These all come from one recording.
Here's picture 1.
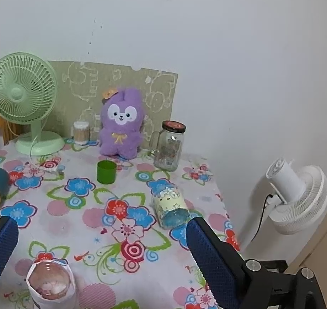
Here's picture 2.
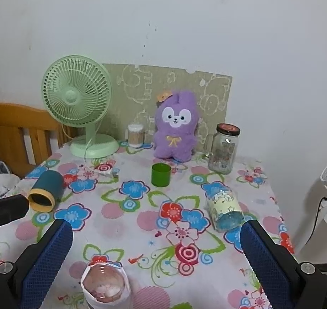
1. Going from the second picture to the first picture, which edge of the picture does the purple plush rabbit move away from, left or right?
Right.
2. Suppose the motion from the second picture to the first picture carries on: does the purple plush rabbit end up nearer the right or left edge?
Left.
